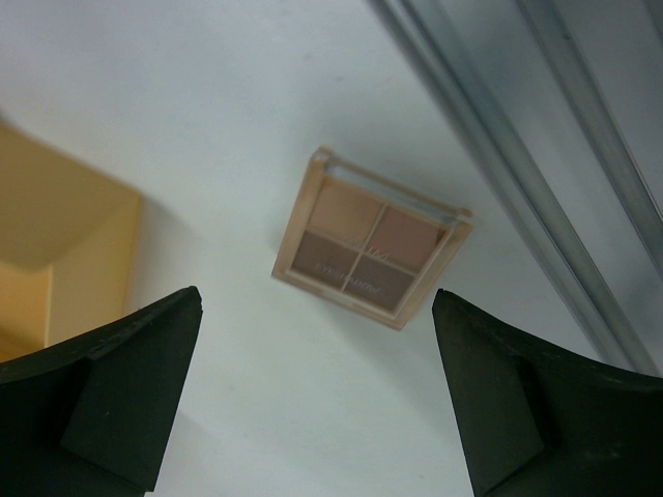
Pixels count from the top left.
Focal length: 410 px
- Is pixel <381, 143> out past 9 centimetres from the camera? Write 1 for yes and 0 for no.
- 1
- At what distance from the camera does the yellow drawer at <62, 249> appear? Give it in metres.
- 0.157 metres.
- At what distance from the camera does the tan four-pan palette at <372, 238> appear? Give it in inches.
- 6.8 inches.
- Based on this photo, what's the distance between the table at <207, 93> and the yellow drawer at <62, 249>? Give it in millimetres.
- 83 millimetres.
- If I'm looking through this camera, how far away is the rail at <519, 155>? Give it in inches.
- 5.9 inches.
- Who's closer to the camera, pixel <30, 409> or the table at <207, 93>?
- Pixel <30, 409>.
